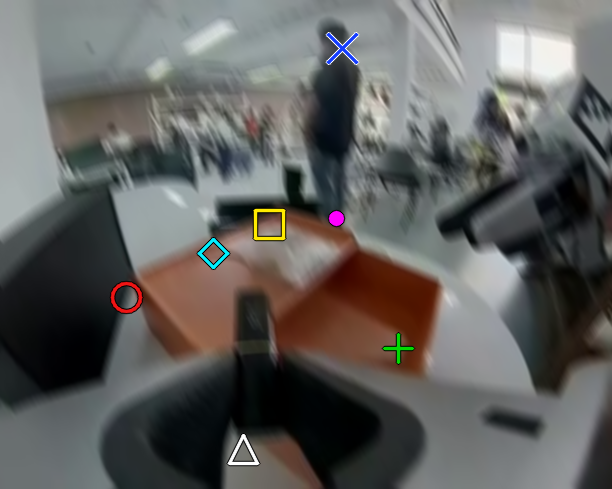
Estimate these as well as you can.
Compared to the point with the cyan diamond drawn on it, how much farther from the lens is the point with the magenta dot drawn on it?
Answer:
1667 mm.
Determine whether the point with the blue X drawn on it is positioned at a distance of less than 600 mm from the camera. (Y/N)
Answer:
N.
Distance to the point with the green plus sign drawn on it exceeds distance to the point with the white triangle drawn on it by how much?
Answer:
104 mm.
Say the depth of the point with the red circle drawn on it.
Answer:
260 mm.
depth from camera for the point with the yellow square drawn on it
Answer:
339 mm.
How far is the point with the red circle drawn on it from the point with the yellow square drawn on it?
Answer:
232 mm.
